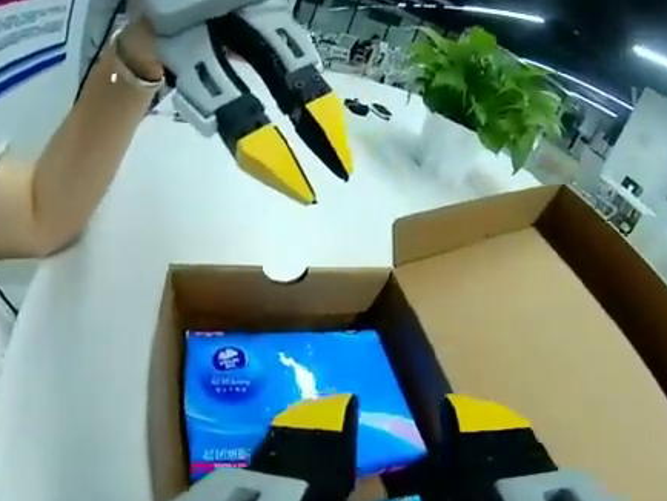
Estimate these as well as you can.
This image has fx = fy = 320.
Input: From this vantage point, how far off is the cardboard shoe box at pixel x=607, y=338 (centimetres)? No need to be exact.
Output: about 15 centimeters
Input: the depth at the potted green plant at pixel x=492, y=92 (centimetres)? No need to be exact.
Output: about 50 centimeters
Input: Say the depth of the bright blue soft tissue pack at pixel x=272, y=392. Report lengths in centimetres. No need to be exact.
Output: about 17 centimeters
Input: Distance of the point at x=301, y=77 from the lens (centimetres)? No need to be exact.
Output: about 16 centimeters
